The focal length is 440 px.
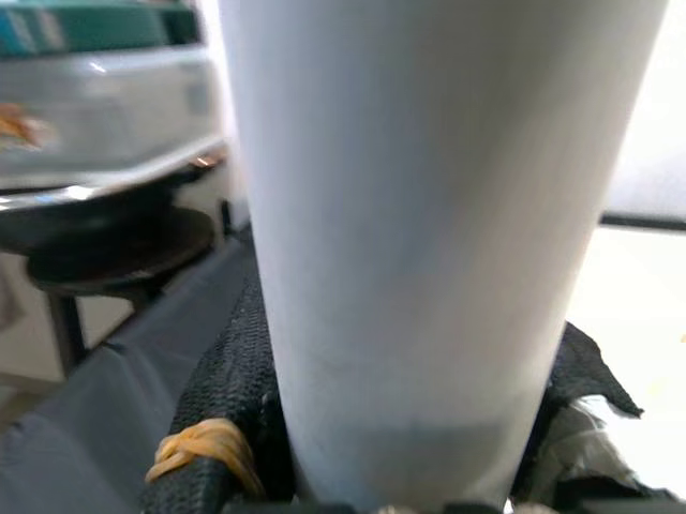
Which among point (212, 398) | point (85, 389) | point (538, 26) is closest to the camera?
point (538, 26)

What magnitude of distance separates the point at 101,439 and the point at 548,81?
32.7 centimetres

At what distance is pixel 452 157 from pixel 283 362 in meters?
0.035

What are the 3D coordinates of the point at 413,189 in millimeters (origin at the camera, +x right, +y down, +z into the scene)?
(7, -6, 44)

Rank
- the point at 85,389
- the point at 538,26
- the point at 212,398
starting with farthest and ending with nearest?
the point at 85,389
the point at 212,398
the point at 538,26

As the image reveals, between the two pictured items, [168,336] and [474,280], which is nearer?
[474,280]

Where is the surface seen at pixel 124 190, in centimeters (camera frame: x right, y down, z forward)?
(-28.5, -7.9, 56.4)

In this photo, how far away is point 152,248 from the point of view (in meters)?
0.651

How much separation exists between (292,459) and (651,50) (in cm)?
6.5

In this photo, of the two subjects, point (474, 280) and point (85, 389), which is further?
point (85, 389)

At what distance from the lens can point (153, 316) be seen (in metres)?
0.402

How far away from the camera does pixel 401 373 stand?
0.184 feet

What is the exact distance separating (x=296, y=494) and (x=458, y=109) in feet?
0.195

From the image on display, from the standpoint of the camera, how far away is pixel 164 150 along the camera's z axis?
611 millimetres

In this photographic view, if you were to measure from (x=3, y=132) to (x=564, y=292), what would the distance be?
2.250ft

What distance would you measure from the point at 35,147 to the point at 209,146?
237mm

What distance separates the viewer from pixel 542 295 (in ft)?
0.174

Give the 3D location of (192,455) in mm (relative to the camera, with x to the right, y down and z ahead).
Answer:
(-21, 29, 61)

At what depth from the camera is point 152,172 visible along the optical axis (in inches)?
22.54

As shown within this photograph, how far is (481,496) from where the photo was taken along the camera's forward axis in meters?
0.062

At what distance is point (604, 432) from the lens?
61 mm

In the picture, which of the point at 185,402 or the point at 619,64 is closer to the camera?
the point at 619,64

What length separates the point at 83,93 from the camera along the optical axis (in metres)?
0.500
